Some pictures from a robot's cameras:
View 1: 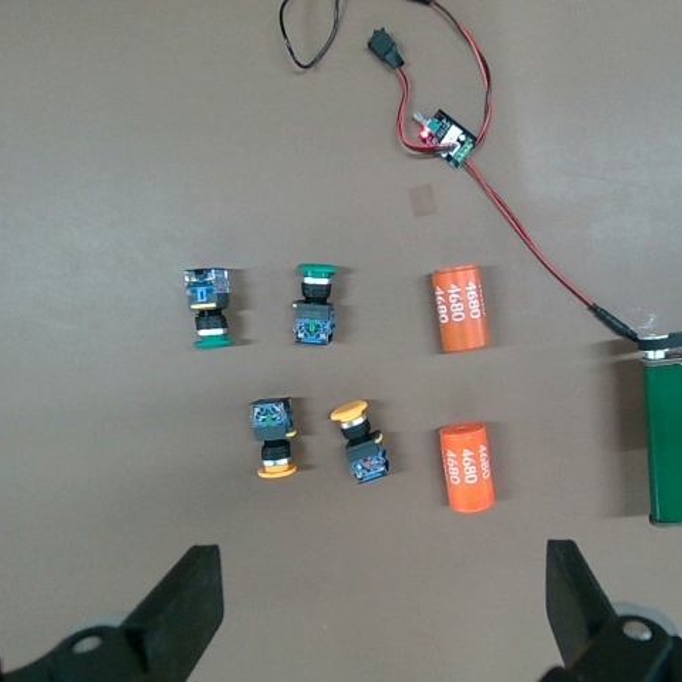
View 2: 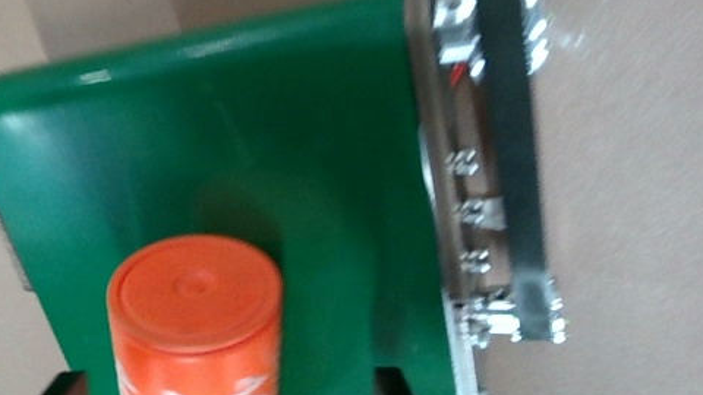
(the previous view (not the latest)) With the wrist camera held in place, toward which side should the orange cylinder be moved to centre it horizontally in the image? Left.
